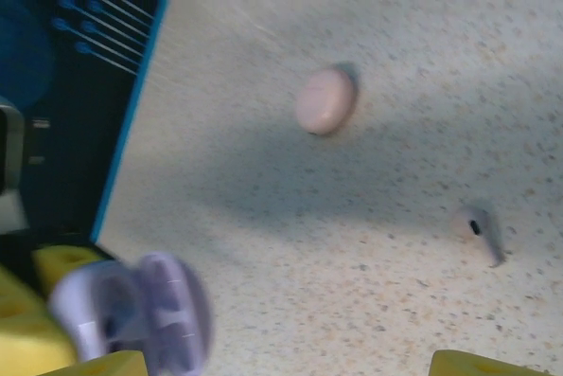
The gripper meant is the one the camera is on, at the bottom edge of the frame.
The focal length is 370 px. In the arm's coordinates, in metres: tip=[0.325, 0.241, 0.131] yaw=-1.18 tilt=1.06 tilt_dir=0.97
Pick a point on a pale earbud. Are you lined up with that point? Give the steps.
Pale earbud: pixel (470, 223)
Where the gripper would land if lowered vertically: (469, 367)
Error right in the picture ≈ 0.017 m
Error up in the picture ≈ 0.064 m
Picture right, in the arm's axes = (cos(yaw), sin(yaw)) = (cos(-1.18), sin(-1.18)) = (0.381, -0.925)
Picture up, in the arm's axes = (-sin(yaw), cos(yaw)) = (0.925, 0.381)
Move = error right · picture right + error up · picture up = 0.017 · (0.381, -0.925) + 0.064 · (0.925, 0.381) = (0.066, 0.009) m
Goal = tip + move = (0.325, 0.241) + (0.066, 0.009) = (0.391, 0.250) m
Distance to move = √(0.066² + 0.009²) = 0.067 m
Lined up (within 0.02 m)? 0.067 ≥ 0.02, so no
